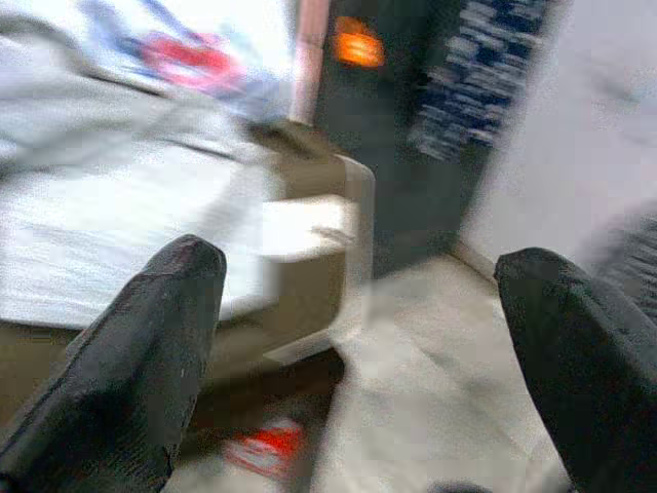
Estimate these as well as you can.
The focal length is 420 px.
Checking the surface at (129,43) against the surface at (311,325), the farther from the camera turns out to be the surface at (311,325).
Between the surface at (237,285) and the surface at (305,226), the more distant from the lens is the surface at (305,226).
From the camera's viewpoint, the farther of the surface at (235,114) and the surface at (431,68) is the surface at (431,68).
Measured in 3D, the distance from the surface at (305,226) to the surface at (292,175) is 4.9 cm.
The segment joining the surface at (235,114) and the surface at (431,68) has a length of 58.8 cm.
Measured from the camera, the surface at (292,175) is 38.2 cm away.
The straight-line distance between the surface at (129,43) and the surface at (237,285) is 22.9 cm.
